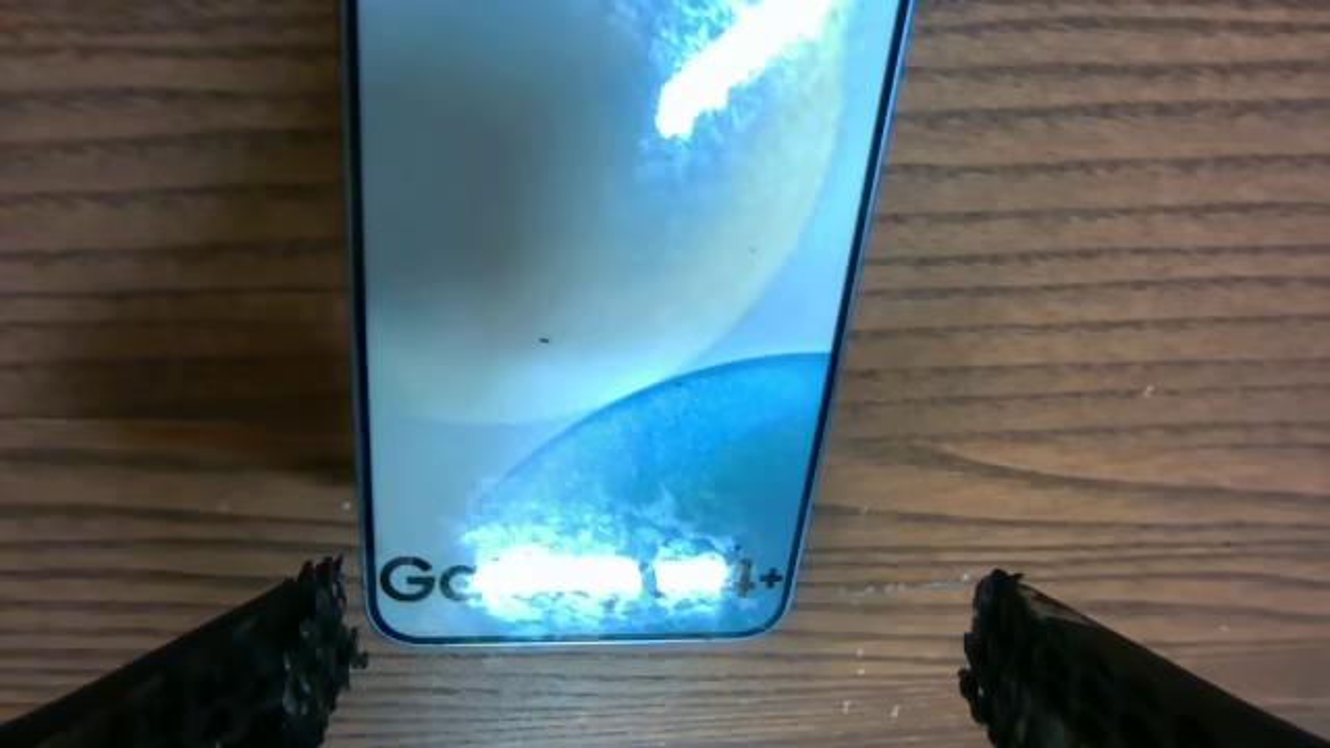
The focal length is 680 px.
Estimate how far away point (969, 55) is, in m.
0.106
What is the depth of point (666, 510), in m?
0.112
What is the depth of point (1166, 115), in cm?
11.5
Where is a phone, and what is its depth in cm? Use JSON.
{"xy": [616, 148], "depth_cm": 9.0}
